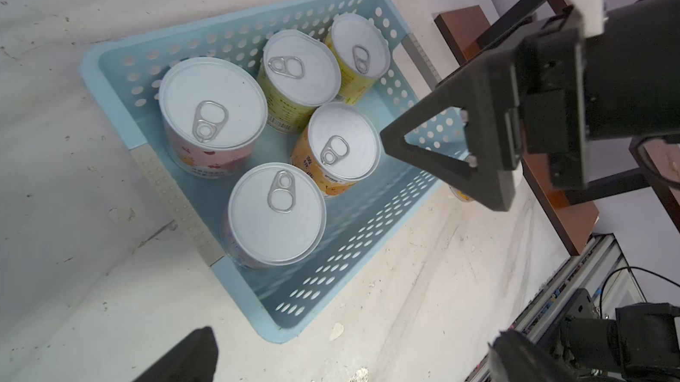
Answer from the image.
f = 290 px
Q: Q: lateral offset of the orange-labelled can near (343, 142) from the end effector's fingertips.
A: 0.6in left, approximately.
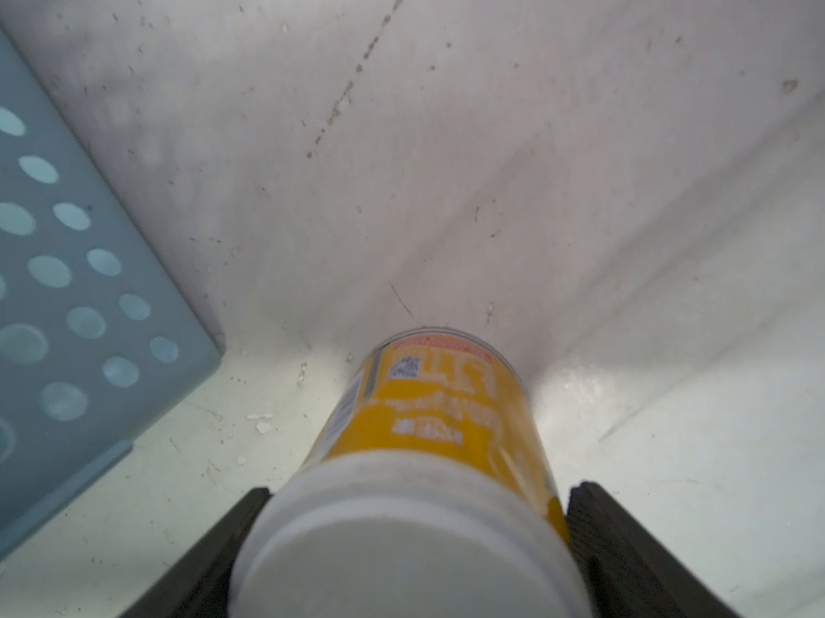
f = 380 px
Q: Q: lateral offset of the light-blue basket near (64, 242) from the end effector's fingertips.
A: 3.9in left, approximately.
